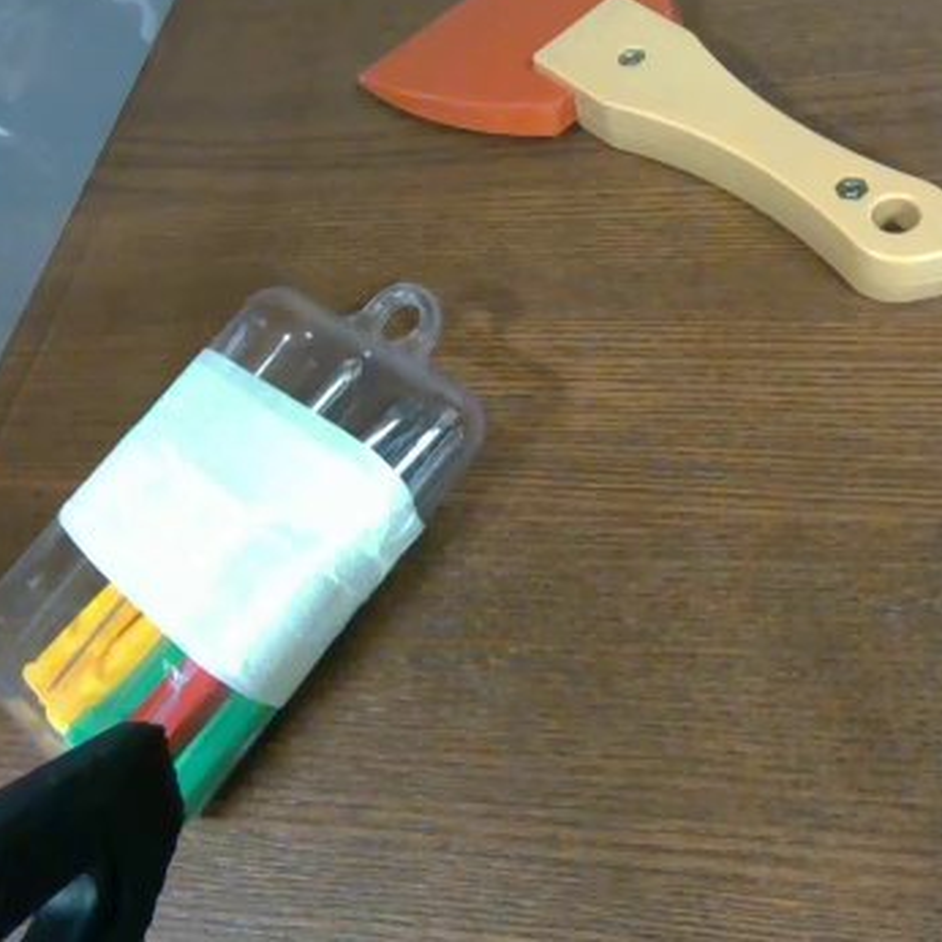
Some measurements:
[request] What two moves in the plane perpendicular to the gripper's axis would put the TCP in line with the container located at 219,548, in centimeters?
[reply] left: 7.6 cm and down: 2.4 cm
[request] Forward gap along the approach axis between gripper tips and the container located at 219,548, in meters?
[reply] approximately 0.081 m
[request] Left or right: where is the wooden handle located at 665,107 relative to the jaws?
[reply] right
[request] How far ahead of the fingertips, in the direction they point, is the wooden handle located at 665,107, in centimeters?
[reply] approximately 17.3 cm
